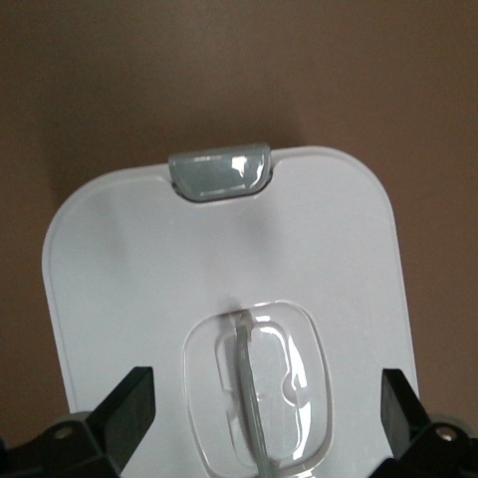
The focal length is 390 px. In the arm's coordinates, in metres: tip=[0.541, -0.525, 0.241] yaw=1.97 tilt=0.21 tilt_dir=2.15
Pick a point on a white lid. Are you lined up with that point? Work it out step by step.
White lid: at (299, 249)
Going straight down, the gripper lands at: (247, 328)
Error right in the image ≈ 0.037 m
Error up in the image ≈ 0.053 m
Image right, in the arm's axes = (cos(yaw), sin(yaw)) = (cos(1.97), sin(1.97)) = (-0.389, 0.921)
Image up, in the arm's axes = (-sin(yaw), cos(yaw)) = (-0.921, -0.389)
Move = error right * image right + error up * image up = 0.037 * (-0.389, 0.921) + 0.053 * (-0.921, -0.389) = (-0.063, 0.013) m
New position = tip + move = (0.541, -0.525) + (-0.063, 0.013) = (0.478, -0.512) m
Length of the move = sqrt((-0.063)^2 + 0.013^2) = 0.064 m
Lined up (within 0.02 m)? 0.064 >= 0.02, so no
